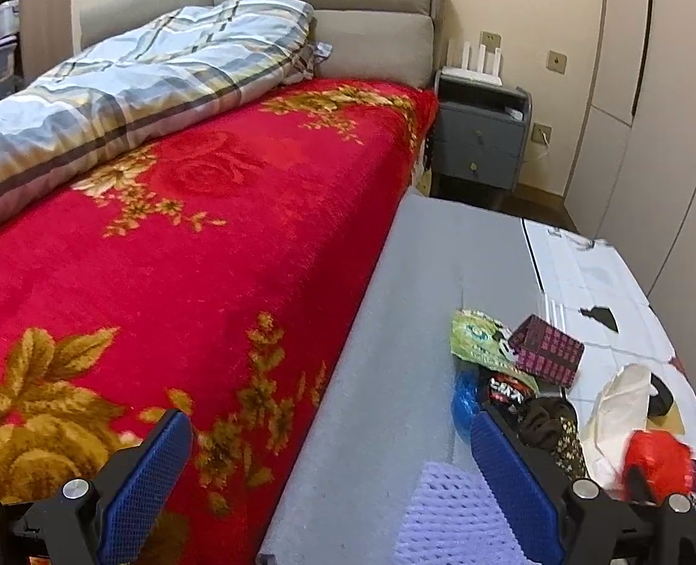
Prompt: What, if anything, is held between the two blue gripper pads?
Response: The gripper does not appear to be holding anything.

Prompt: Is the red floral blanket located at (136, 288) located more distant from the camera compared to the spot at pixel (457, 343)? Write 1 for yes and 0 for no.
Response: 0

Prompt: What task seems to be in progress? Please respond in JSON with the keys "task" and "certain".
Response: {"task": "possibly tidying or sorting the small items beside the bed", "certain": false}

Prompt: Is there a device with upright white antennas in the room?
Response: Yes, a white device with upright antennas is visible.

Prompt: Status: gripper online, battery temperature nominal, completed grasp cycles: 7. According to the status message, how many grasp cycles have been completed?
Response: 7 grasp cycles

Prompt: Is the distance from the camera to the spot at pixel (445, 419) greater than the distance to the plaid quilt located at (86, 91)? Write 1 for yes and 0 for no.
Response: 0

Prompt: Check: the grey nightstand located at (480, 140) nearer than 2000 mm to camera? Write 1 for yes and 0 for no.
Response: 1

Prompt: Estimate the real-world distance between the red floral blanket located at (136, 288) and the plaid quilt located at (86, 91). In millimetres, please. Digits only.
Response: 418

